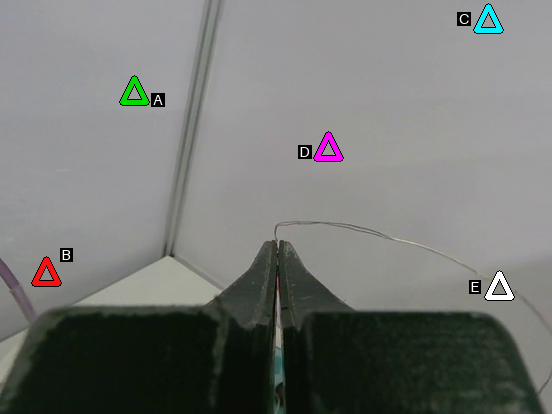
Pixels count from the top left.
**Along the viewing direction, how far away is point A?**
71.5 centimetres.

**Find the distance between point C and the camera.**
55.0 centimetres.

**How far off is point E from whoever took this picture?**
63.4 centimetres.

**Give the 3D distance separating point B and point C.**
98.7 centimetres.

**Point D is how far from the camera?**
73.7 centimetres.

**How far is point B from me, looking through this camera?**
73.3 centimetres.

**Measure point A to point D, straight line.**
43.1 centimetres.

